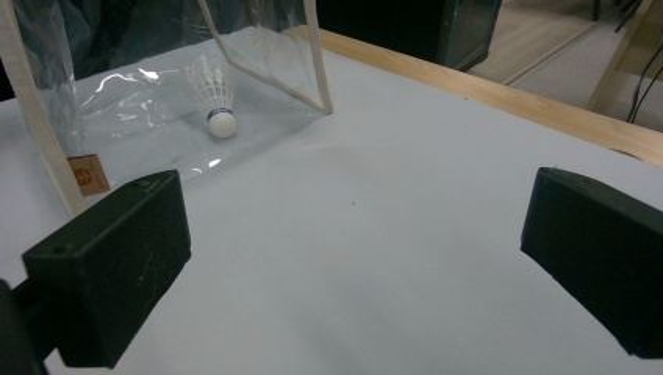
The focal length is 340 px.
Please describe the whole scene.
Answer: A clear plastic bag with pale edges and a small brown label is on a white surface, with a white shuttlecock seen at the bag. Two dark gripper jaws show at the left and right of the view. Behind the wood-coloured edge of the surface there is a dark piece of furniture and part of the floor.
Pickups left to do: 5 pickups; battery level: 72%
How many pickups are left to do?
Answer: There are 5 pickups left to do.
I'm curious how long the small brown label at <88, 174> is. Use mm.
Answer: 28 millimetres
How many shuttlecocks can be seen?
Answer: One shuttlecock.
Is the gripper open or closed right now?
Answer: The gripper is open, with its two jaws wide apart.
